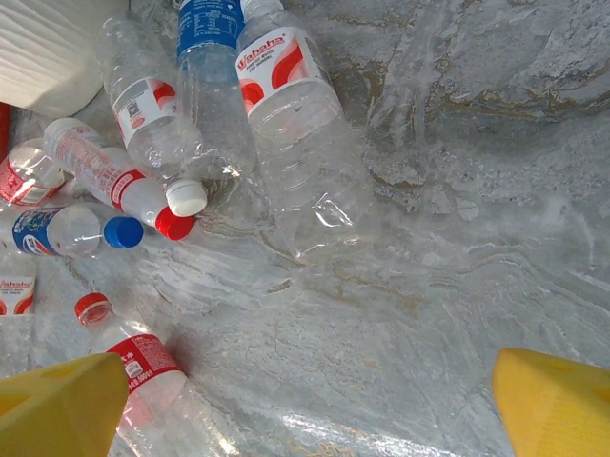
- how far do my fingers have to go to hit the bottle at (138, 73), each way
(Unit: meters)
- 0.152 m left, then 0.057 m up, then 0.295 m forward
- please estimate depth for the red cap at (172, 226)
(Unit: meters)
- approx. 0.334 m
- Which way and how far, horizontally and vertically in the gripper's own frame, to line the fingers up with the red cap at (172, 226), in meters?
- 0.120 m left, then 0.068 m down
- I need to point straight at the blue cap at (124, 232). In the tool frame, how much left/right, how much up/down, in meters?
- 0.170 m left, then 0.079 m down
